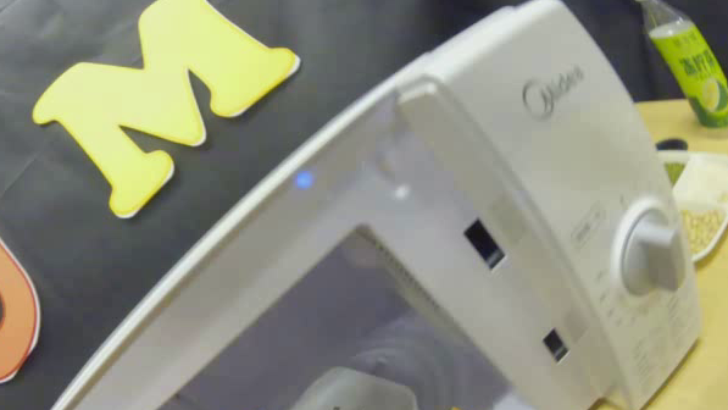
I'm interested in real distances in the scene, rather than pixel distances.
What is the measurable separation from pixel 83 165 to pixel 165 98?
15.7 cm

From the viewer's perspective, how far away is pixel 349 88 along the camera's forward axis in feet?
1.75

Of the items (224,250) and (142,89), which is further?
(142,89)

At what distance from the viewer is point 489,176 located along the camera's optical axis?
12.8 centimetres

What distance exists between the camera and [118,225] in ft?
1.48

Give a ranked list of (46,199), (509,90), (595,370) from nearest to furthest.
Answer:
(509,90) → (595,370) → (46,199)

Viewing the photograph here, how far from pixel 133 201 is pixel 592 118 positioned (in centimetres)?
51.7

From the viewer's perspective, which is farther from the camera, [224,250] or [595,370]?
[595,370]

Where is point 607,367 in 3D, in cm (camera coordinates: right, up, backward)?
(12.9, -8.8, -15.5)

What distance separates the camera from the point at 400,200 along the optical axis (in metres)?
0.14

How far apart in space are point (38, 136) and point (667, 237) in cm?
68.9

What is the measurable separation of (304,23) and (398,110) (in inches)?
18.97

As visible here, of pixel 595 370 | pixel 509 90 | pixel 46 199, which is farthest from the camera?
pixel 46 199

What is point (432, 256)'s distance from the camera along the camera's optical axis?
149mm

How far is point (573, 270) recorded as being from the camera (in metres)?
0.13

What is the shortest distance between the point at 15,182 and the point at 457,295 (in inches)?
23.48

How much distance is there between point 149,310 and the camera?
11.5 cm

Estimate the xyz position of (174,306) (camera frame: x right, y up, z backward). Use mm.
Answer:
(-65, -38, -117)

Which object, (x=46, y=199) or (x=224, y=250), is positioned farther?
(x=46, y=199)

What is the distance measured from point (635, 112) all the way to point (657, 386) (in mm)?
176

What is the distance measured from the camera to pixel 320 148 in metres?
0.13

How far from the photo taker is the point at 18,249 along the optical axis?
398mm

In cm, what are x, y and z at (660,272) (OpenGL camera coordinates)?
(12.9, -2.6, -13.0)
